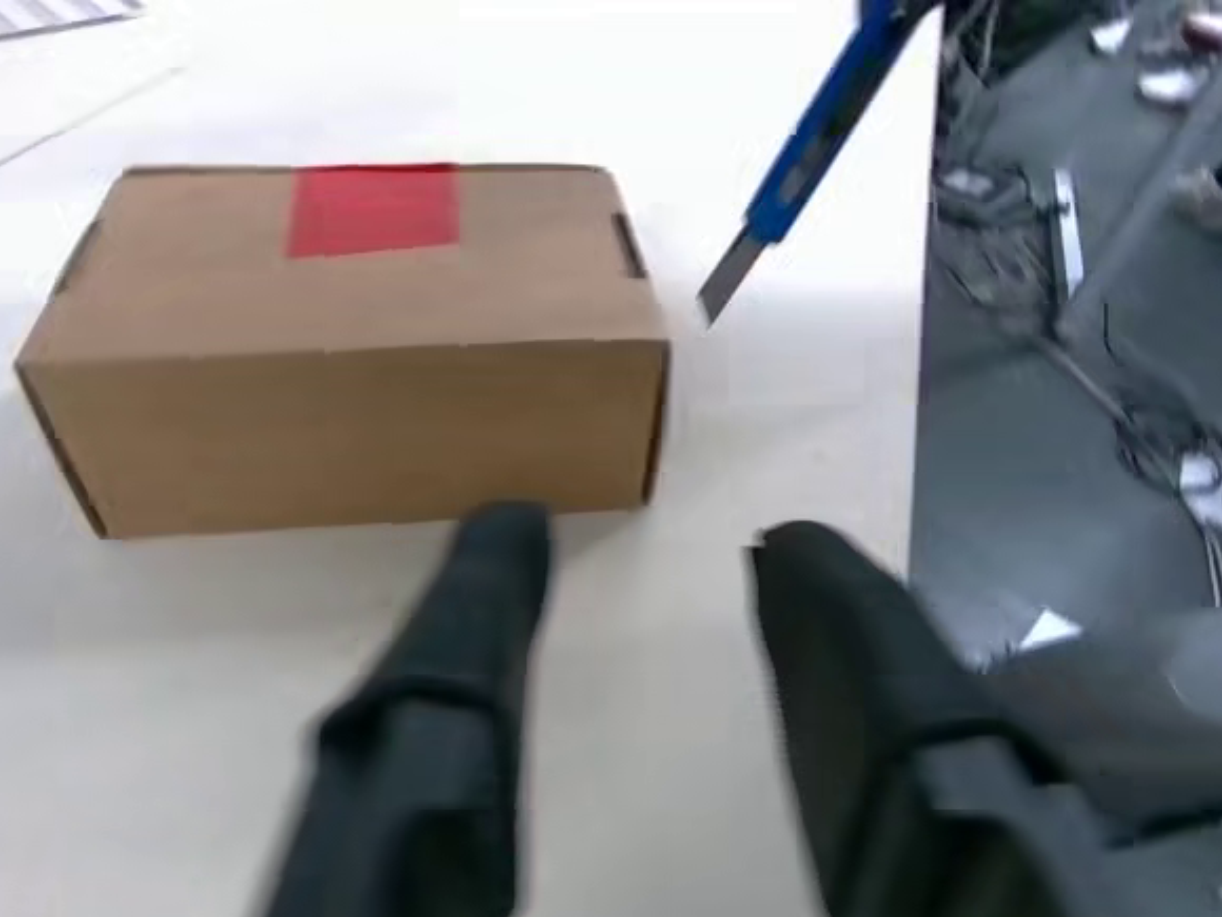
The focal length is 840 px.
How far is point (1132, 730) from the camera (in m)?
0.37
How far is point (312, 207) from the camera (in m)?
0.23
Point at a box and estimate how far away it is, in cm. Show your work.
Location: (348, 342)
Endpoints: (17, 359), (660, 323)
Apparent size = sqrt((660 - 17)**2 + (359 - 323)**2) = 644 px
Real size ~ 14.3 cm
Depth = focal length * real size / apparent size = 840 * 14.3 / 644 = 18.7 cm
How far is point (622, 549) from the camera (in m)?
0.23
